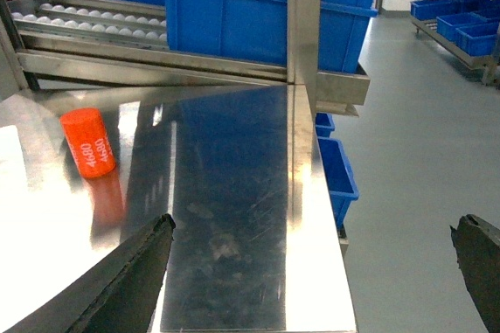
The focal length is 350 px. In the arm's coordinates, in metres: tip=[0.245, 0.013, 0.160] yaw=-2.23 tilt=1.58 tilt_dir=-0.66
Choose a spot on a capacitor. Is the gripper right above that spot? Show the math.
Capacitor: at (88, 142)
Spot straight below the gripper: below the image
Gap right in the image ≈ -0.257 m
Gap up in the image ≈ 0.312 m
Image right, in the arm's axes = (cos(yaw), sin(yaw)) = (cos(-2.23), sin(-2.23)) = (-0.612, -0.790)
Image up, in the arm's axes = (-sin(yaw), cos(yaw)) = (0.790, -0.612)
Move = gap right × image right + gap up × image up = -0.257 × (-0.612, -0.790) + 0.312 × (0.790, -0.612) = (0.404, 0.012) m
Target = tip + move = (0.245, 0.013) + (0.404, 0.012) = (0.649, 0.025) m
Distance to move = √(0.404² + 0.012²) = 0.404 m
Lined up (within 0.02 m)? 0.404 ≥ 0.02, so no
